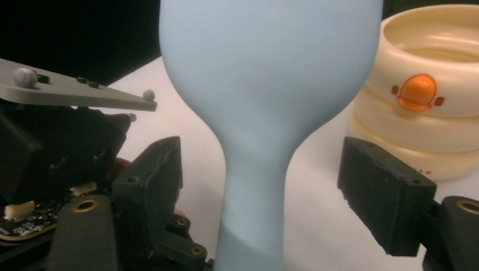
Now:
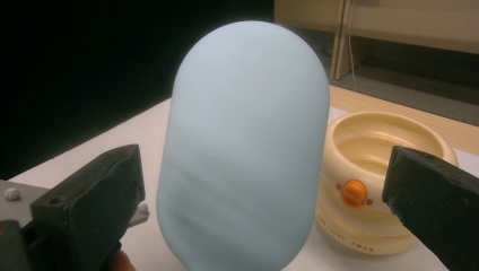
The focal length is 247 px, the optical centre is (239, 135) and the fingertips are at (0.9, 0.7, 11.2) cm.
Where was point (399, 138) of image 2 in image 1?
[467, 40]
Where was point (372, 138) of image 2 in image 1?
[430, 46]
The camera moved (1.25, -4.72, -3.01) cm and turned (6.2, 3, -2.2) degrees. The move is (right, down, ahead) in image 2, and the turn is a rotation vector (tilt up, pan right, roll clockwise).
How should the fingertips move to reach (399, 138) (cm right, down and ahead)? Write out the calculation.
In image 1: (467, 40)
Lens distortion: small
Without the rotation = (467, 40) rotated by (-6.2, -3, 2.2) degrees = (440, 81)
Shift in y = 81 - 138 = -57 px
Pixels from centre = 81 - 135 = -54 px
Depth = (focal length × move down - pixels from centre × move ahead) / shift = (247 × (-4.72) - (-54) × (-3.01)) / (-57) = (-1165.84 - 162.54) / (-57) = -1328.38 / (-57) = 23.3 cm
Right of the camera ≈ 15.3 cm
Down from the camera ≈ 0.3 cm
From the fingertips = (right, down, depth) - fingertips = (15.3, 0.3, 23.3) - (0.9, 0.7, 11.2) = (14.4, -0.4, 12.1) cm
Between the fingers? no
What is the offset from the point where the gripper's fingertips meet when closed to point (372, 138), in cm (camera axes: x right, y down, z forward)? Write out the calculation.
In image 1: (430, 46)
Lens distortion: small
Without the rotation = (430, 46) rotated by (-6.2, -3, 2.2) degrees = (407, 84)
Shift in y = 84 - 138 = -54 px
Pixels from centre = 84 - 135 = -51 px
Depth = (focal length × move down - pixels from centre × move ahead) / shift = (247 × (-4.72) - (-51) × (-3.01)) / (-54) = (-1165.84 - 153.51) / (-54) = -1319.35 / (-54) = 24.4 cm
Right of the camera ≈ 13.3 cm
Down from the camera ≈ 0.3 cm
From the fingertips = (right, down, depth) - fingertips = (13.3, 0.3, 24.4) - (0.9, 0.7, 11.2) = (12.4, -0.4, 13.2) cm
Between the fingers? no
